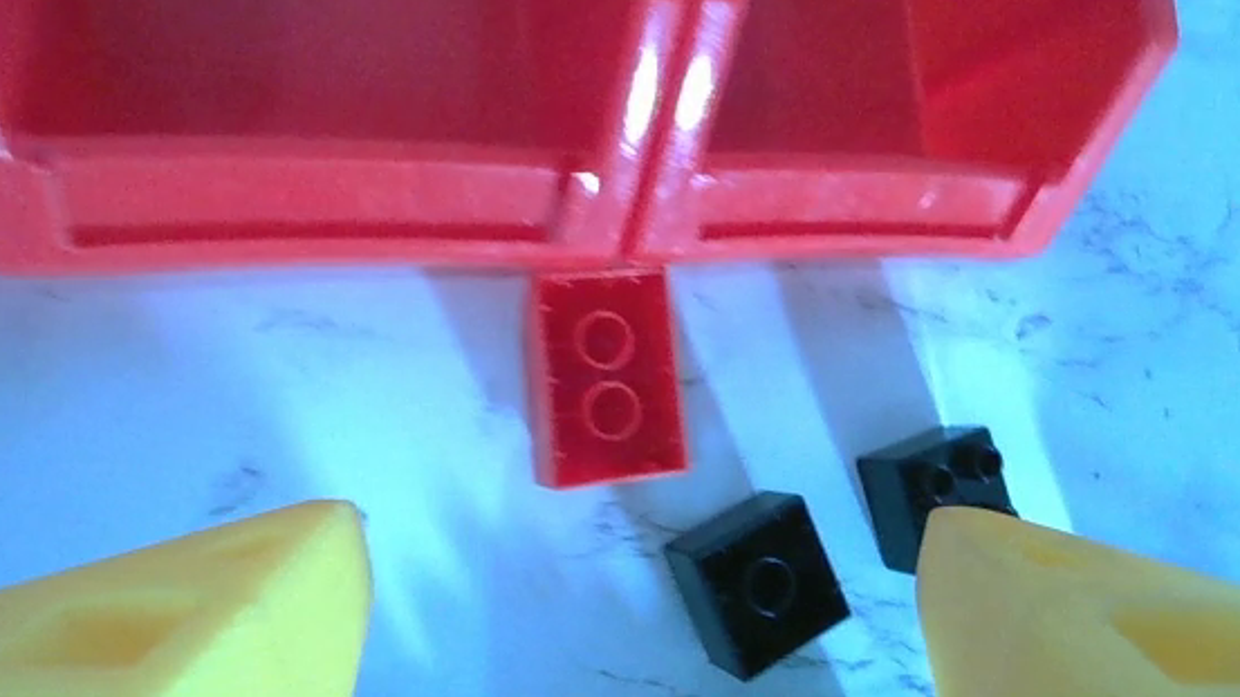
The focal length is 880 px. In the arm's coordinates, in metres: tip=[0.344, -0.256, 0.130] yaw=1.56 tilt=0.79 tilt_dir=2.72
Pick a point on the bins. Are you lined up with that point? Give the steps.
Bins: pixel (373, 191)
Going straight down, the gripper lands at: (457, 493)
Gap right in the image ≈ -0.026 m
Gap up in the image ≈ 0.059 m
Image right, in the arm's axes = (cos(yaw), sin(yaw)) = (cos(1.56), sin(1.56)) = (0.011, 1.000)
Image up, in the arm's axes = (-sin(yaw), cos(yaw)) = (-1.000, 0.011)
Move = gap right × image right + gap up × image up = -0.026 × (0.011, 1.000) + 0.059 × (-1.000, 0.011) = (-0.059, -0.025) m
Goal = tip + move = (0.344, -0.256) + (-0.059, -0.025) = (0.285, -0.281) m
Distance to move = √((-0.059)² + (-0.025)²) = 0.064 m
Lined up (within 0.02 m)? 0.064 ≥ 0.02, so no
